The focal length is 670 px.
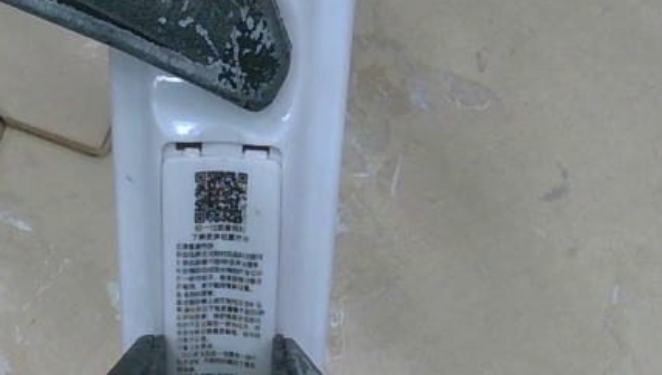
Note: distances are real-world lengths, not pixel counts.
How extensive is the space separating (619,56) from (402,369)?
18.0cm

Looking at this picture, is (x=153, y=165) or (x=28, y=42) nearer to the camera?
(x=153, y=165)

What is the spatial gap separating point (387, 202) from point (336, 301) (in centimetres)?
5.2

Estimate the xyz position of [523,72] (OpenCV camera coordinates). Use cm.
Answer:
(8.9, -5.4, 33.9)

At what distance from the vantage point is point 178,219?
133 mm

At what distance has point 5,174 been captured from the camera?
1.010ft

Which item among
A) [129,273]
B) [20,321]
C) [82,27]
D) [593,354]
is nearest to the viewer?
[82,27]

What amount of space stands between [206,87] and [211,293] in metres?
0.043

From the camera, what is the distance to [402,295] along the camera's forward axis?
0.319 m

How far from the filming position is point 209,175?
13.1cm

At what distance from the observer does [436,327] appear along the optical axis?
318 millimetres

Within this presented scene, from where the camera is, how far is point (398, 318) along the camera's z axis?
0.317 meters

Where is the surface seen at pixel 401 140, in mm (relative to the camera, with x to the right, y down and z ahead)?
(32, -22, 329)

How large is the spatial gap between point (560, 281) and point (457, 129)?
8.5 cm

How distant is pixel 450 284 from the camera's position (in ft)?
1.055

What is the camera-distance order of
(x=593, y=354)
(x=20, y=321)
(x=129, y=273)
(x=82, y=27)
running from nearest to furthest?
(x=82, y=27) → (x=129, y=273) → (x=20, y=321) → (x=593, y=354)

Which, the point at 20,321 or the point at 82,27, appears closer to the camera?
the point at 82,27

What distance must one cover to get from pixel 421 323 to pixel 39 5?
0.246 m

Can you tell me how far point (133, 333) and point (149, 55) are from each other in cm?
6.3

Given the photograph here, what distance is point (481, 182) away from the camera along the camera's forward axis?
1.081 feet

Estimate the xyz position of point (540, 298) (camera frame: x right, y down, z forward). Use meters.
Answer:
(0.095, 0.052, 0.325)

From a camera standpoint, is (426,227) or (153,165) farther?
(426,227)

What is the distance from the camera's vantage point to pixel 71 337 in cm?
30.0
